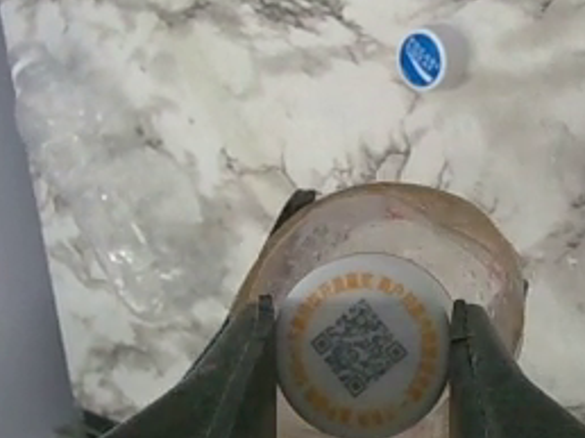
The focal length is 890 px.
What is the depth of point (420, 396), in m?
0.141
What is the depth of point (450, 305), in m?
0.143
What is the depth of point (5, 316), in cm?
73.3
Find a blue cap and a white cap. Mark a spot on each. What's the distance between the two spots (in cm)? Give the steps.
Blue cap: at (420, 53), depth ≈ 40.9 cm
White cap: at (366, 318), depth ≈ 14.1 cm
Gap across the image ≈ 9.1 cm
Depth gap = 40.9 - 14.1 = 26.8 cm
Total distance = sqrt(gap across the image^2 + depth gap^2) = sqrt(9.1^2 + 26.8^2) = 28.3 cm
